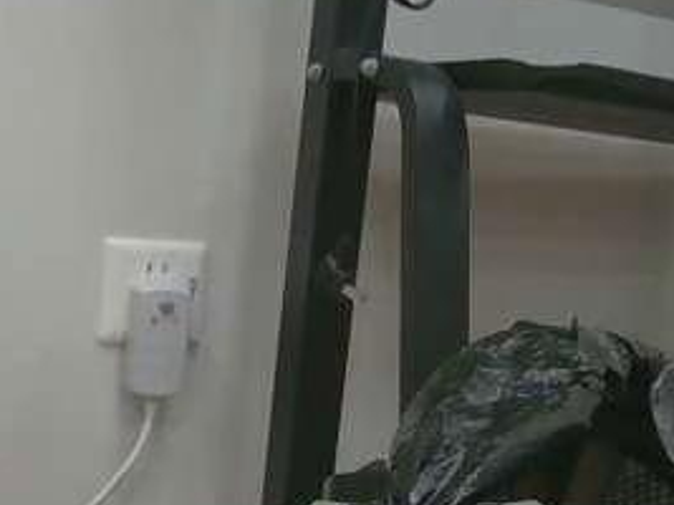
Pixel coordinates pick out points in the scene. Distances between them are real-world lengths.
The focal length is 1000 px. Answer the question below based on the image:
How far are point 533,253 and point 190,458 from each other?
1.278 ft

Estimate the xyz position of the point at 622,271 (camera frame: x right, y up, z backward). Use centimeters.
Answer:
(30.2, -2.1, -104.4)

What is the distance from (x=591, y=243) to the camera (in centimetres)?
101.9

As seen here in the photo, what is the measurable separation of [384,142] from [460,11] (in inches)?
5.73

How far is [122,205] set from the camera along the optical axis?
0.796m

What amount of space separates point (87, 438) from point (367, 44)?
0.387m

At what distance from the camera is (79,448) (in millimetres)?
808

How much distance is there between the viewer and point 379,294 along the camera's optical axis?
0.911 meters

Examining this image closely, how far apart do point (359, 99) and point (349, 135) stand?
28mm

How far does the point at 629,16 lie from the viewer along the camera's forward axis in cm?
100.2

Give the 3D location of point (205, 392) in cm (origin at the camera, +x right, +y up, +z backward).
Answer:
(-11.2, -12.0, -85.0)

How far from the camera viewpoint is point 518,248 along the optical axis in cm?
97.5

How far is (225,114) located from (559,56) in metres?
0.349

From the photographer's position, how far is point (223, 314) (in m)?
0.847

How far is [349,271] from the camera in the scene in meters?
0.715

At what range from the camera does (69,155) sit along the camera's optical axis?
77.3 cm

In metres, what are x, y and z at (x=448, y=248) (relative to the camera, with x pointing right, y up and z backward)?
(0.068, 0.002, -0.610)

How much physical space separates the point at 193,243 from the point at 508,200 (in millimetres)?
319
